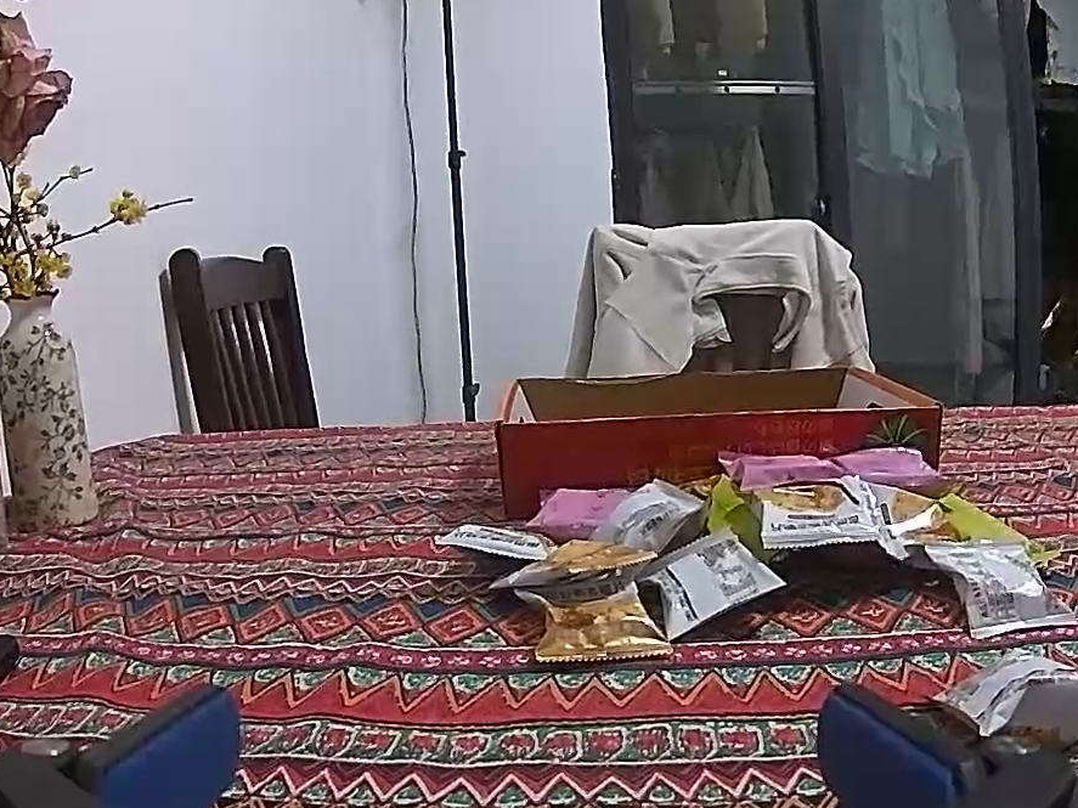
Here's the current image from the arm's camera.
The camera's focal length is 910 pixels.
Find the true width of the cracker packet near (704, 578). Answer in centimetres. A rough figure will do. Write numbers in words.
six centimetres
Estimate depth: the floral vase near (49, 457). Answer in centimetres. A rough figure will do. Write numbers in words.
sixty-six centimetres
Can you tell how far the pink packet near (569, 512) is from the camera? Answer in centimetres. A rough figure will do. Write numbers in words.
fifty-eight centimetres
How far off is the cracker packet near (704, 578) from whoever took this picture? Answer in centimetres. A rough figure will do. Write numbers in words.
forty-six centimetres
